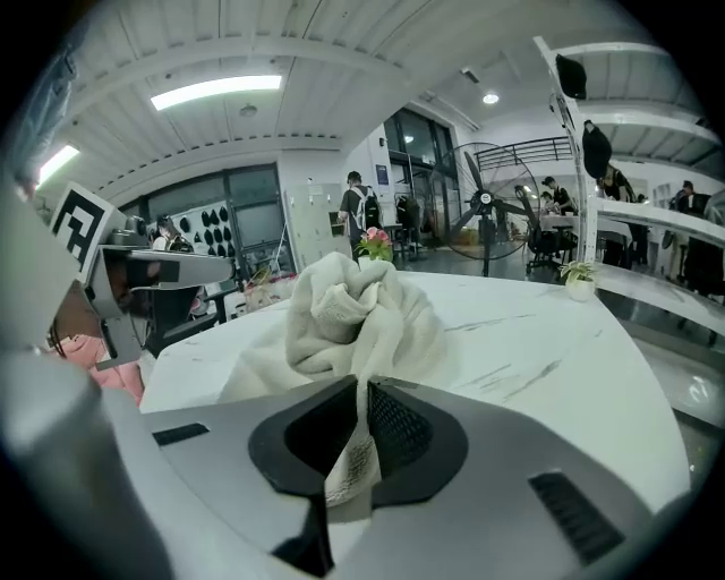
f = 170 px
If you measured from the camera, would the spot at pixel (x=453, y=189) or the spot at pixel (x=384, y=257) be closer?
The spot at pixel (x=384, y=257)
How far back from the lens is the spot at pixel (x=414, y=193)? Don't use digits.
Four thousand two hundred eight millimetres
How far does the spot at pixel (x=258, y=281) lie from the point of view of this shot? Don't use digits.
Two thousand five hundred forty-one millimetres
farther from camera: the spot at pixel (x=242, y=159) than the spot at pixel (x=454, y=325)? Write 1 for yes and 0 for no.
1
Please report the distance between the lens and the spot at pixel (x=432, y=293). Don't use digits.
Three hundred fifty-eight millimetres
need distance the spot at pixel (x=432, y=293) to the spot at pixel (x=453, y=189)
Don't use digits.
One thousand fifty-seven millimetres
